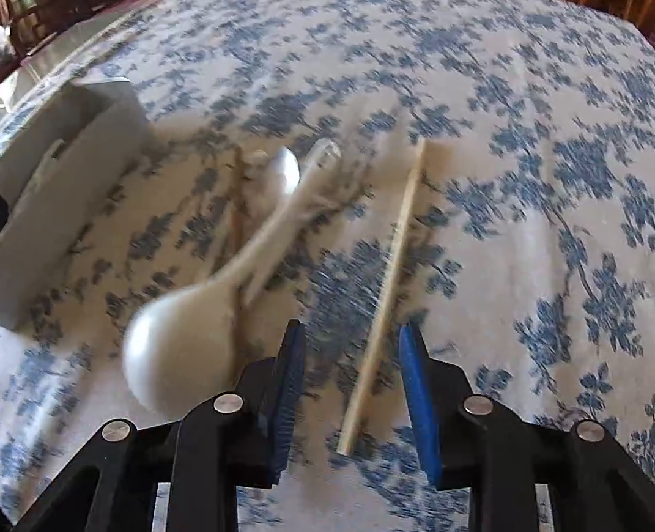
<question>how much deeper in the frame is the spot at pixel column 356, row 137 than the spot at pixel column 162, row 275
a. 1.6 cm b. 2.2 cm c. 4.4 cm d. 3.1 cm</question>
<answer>c. 4.4 cm</answer>
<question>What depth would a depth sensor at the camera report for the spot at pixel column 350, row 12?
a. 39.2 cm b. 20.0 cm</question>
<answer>a. 39.2 cm</answer>
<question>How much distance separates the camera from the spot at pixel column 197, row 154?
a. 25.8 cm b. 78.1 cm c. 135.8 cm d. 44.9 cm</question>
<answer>a. 25.8 cm</answer>
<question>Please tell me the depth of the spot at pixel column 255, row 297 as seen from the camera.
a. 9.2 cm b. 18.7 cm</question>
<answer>b. 18.7 cm</answer>
